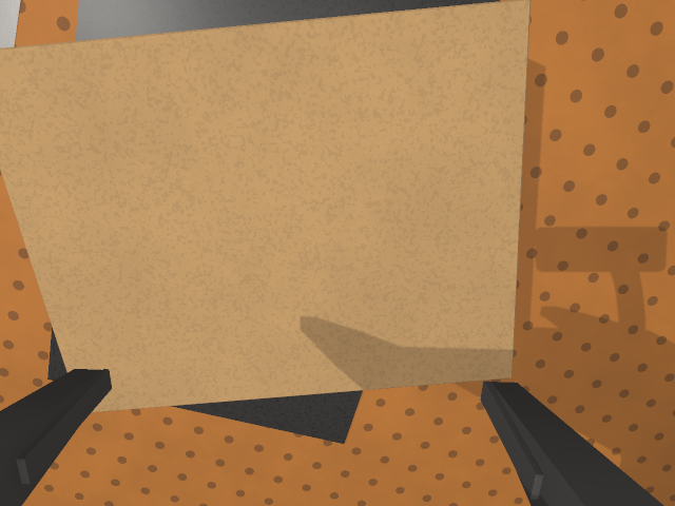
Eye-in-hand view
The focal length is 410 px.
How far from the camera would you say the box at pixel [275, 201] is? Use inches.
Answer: 7.8in
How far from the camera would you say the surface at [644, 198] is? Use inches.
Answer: 10.8in
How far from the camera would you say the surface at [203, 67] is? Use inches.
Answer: 7.1in
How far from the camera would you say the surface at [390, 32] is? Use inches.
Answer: 6.9in
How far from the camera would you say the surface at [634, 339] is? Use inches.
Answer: 12.0in
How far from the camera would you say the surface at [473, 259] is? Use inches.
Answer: 8.2in
